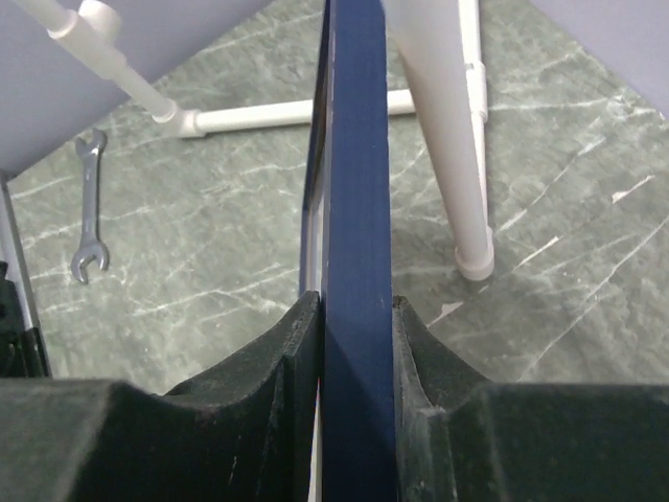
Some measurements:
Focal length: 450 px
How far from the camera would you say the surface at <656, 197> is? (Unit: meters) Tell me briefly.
From the lens, the surface at <656, 197> is about 0.39 m away.
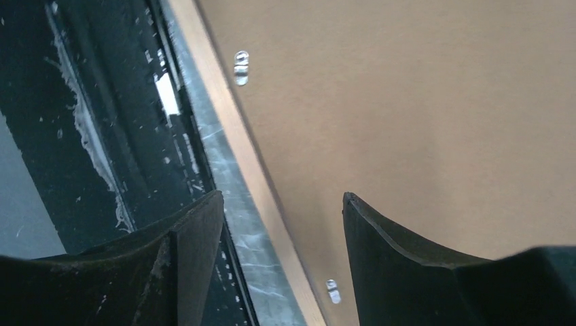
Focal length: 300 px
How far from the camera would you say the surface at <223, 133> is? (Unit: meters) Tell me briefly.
From the lens, the surface at <223, 133> is about 0.22 m away.
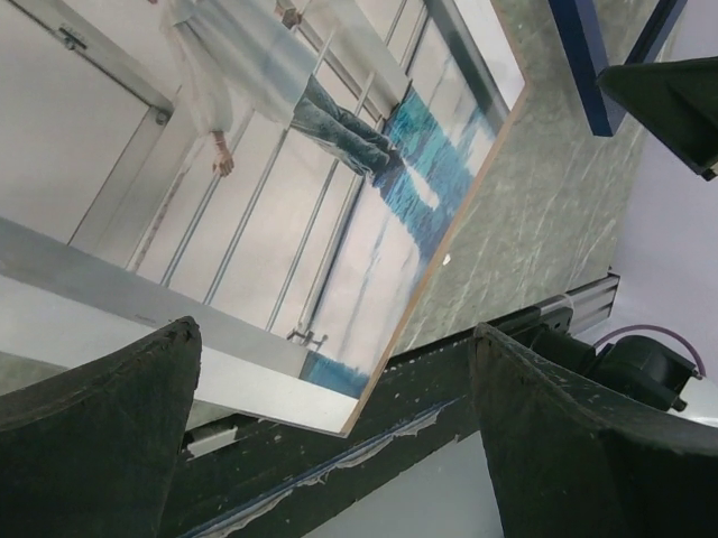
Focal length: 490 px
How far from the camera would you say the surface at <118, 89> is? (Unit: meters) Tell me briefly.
From the lens, the surface at <118, 89> is about 0.18 m away.
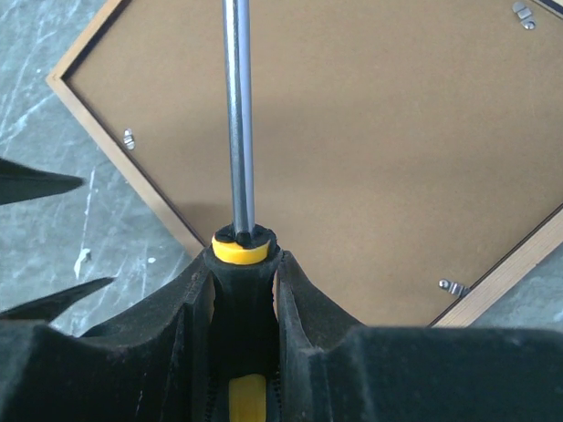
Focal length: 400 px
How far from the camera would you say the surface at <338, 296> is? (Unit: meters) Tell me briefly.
From the lens, the surface at <338, 296> is about 0.32 m away.
